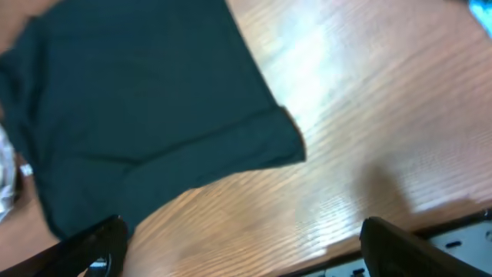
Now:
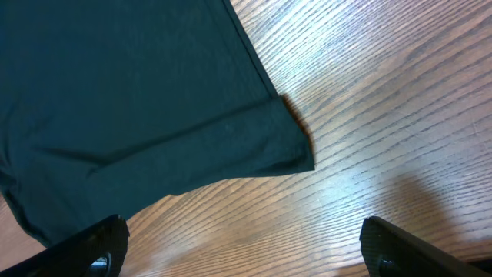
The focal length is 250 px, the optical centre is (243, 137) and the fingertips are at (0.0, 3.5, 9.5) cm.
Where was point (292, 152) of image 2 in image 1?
[288, 148]
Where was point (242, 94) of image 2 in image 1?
[252, 106]
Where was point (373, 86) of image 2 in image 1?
[343, 101]
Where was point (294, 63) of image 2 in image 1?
[291, 85]
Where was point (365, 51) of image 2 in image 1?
[338, 76]
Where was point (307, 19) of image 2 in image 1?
[301, 54]
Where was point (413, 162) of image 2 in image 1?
[373, 154]
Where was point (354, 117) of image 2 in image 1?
[331, 122]
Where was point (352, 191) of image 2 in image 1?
[333, 178]
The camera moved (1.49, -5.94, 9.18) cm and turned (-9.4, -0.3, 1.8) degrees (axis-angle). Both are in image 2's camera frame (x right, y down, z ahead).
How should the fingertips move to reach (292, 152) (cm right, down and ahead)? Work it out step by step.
Match in image 1: (288, 148)
Lens distortion: small
Without the rotation = (288, 148) rotated by (9.4, 0.3, -1.8) degrees = (289, 105)
Shift in y = 105 - 152 = -47 px
Pixels from centre = 105 - 137 = -32 px
Depth = (focal length · move down - pixels from centre · move ahead) / shift = (250 · (-5.94) - (-32) · 9.18) / (-47) = (-1485 - (-293.76)) / (-47) = -1191.24 / (-47) = 25.3 cm
Right of the camera = (x - centre x) · depth / focal length = (292 - 243) · 25.3 / 250 = 5.0 cm
Down from the camera = (y - centre y) · depth / focal length = (152 - 137) · 25.3 / 250 = 1.5 cm
Offset = (right, down, depth) - fingertips = (5.0, 1.5, 25.3) - (0.0, 3.5, 9.5) = (5.0, -2.0, 15.8) cm
Between the fingers? no
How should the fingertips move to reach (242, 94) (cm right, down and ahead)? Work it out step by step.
Match in image 1: (252, 106)
Lens distortion: small
Without the rotation = (252, 106) rotated by (9.4, 0.3, -1.8) degrees = (252, 63)
Shift in y = 63 - 94 = -31 px
Pixels from centre = 63 - 137 = -74 px
Depth = (focal length · move down - pixels from centre · move ahead) / shift = (250 · (-5.94) - (-74) · 9.18) / (-31) = (-1485 - (-679.32)) / (-31) = -805.68 / (-31) = 26.0 cm
Right of the camera = (x - centre x) · depth / focal length = (242 - 243) · 26.0 / 250 = -0.1 cm
Down from the camera = (y - centre y) · depth / focal length = (94 - 137) · 26.0 / 250 = -4.5 cm
Offset = (right, down, depth) - fingertips = (-0.1, -4.5, 26.0) - (0.0, 3.5, 9.5) = (-0.1, -8.0, 16.5) cm
Between the fingers? no
